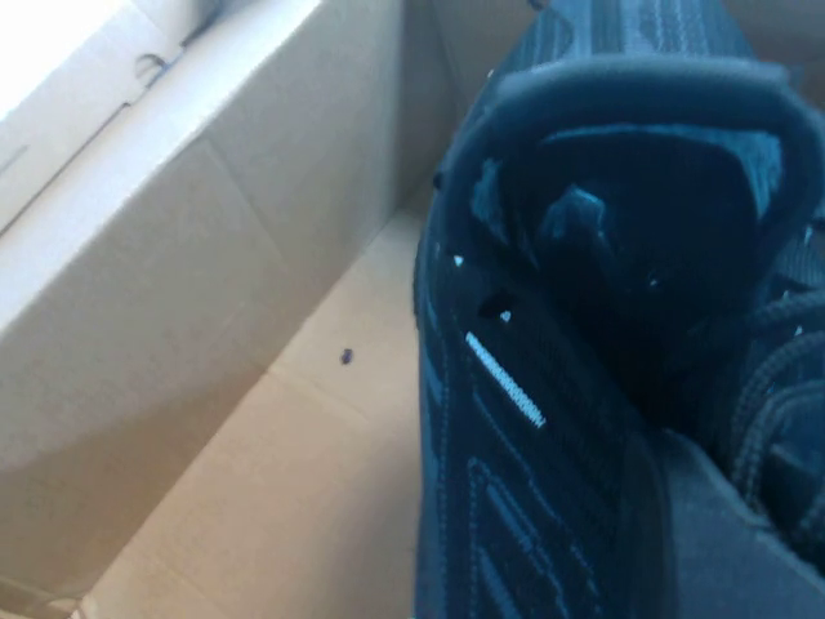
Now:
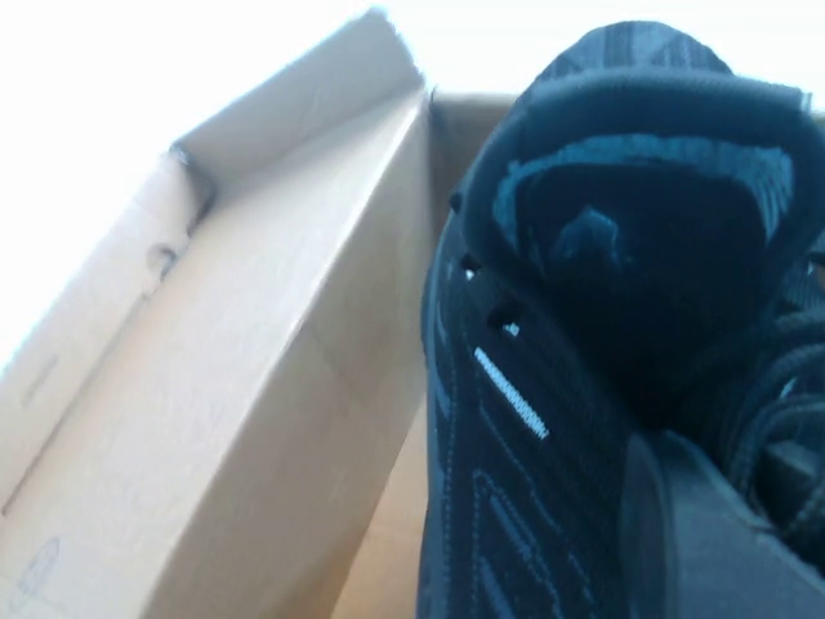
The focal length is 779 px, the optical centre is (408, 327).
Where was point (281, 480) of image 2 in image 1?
[157, 287]
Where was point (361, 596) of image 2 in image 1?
[246, 427]
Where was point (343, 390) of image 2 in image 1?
[252, 217]
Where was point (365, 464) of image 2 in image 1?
[275, 302]
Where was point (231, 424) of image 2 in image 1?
[102, 215]
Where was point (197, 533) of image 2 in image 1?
[41, 310]
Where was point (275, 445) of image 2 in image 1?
[151, 249]
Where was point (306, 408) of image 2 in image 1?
[197, 222]
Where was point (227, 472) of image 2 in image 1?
[85, 259]
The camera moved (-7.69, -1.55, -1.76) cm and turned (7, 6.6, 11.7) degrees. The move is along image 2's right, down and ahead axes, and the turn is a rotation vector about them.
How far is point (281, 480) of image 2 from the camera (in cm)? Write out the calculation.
In image 1: (157, 287)
Lens distortion: small
Without the rotation = (157, 287) rotated by (-7, -6.6, -11.7) degrees = (59, 446)
Shift in x = 59 − 281 = -222 px
Pixels from centre = 59 − 408 = -349 px
Depth = (focal length × move right − pixels from centre × move ahead) / shift = (779 × (-7.69) − (-349) × (-1.76)) / (-222) = (-5990.51 − 614.24) / (-222) = -6604.75 / (-222) = 29.8 cm
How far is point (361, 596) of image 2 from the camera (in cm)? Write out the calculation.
In image 1: (246, 427)
Lens distortion: small
Without the rotation = (246, 427) rotated by (-7, -6.6, -11.7) degrees = (180, 572)
Shift in x = 180 − 361 = -181 px
Pixels from centre = 180 − 408 = -228 px
Depth = (focal length × move right − pixels from centre × move ahead) / shift = (779 × (-7.69) − (-228) × (-1.76)) / (-181) = (-5990.51 − 401.28) / (-181) = -6391.79 / (-181) = 35.3 cm
